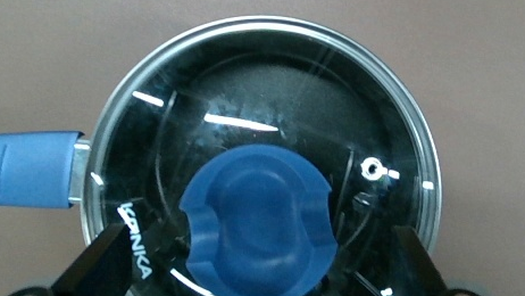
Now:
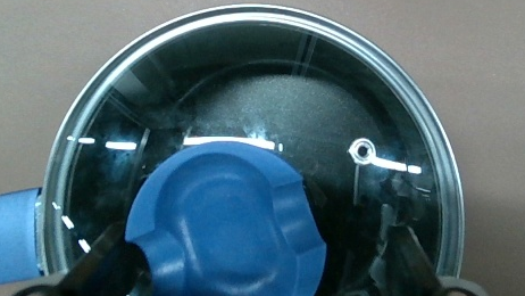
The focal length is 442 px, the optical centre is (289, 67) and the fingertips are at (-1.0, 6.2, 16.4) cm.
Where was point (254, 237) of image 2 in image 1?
[279, 225]
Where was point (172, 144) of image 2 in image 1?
[198, 115]
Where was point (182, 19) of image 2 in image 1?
[232, 21]
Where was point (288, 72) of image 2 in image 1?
[305, 69]
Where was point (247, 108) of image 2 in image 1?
[268, 98]
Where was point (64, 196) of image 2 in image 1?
[102, 145]
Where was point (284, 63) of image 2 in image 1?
[304, 60]
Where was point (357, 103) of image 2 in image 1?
[359, 109]
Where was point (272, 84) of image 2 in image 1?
[289, 77]
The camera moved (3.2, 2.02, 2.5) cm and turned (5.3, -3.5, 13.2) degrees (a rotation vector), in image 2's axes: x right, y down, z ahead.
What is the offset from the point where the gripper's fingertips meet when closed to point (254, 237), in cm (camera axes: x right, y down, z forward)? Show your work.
In image 1: (279, 225)
Lens distortion: small
Corrected for the turn = (279, 225) rotated by (-5.3, 3.5, -13.2) degrees = (349, 268)
Shift in x = 349 - 254 = 95 px
Pixels from centre = 349 - 289 = 60 px
Depth = (focal length · move right - pixels from centre · move ahead) / shift = (442 · 3.2 - 60 · 2.5) / 95 = (1414.4 - 150) / 95 = 1264.4 / 95 = 13.3 cm
Right of the camera = (x - centre x) · depth / focal length = (254 - 289) · 13.3 / 442 = -1.1 cm
Down from the camera = (y - centre y) · depth / focal length = (237 - 67) · 13.3 / 442 = 5.1 cm
Offset = (right, down, depth) - fingertips = (-1.1, 5.1, 13.3) - (-1.0, 6.2, 16.4) = (-0.1, -1.1, -3.1) cm
Between the fingers? maybe
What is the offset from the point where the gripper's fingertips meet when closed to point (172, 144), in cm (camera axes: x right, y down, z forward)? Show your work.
In image 1: (198, 115)
Lens distortion: small
Corrected for the turn = (198, 115) rotated by (-5.3, 3.5, -13.2) degrees = (242, 173)
Shift in x = 242 - 172 = 70 px
Pixels from centre = 242 - 289 = -47 px
Depth = (focal length · move right - pixels from centre · move ahead) / shift = (442 · 3.2 - (-47) · 2.5) / 70 = (1414.4 - (-117.5)) / 70 = 1531.9 / 70 = 21.9 cm
Right of the camera = (x - centre x) · depth / focal length = (172 - 289) · 21.9 / 442 = -5.8 cm
Down from the camera = (y - centre y) · depth / focal length = (144 - 67) · 21.9 / 442 = 3.8 cm
Offset = (right, down, depth) - fingertips = (-5.8, 3.8, 21.9) - (-1.0, 6.2, 16.4) = (-4.8, -2.4, 5.5) cm
Between the fingers? no
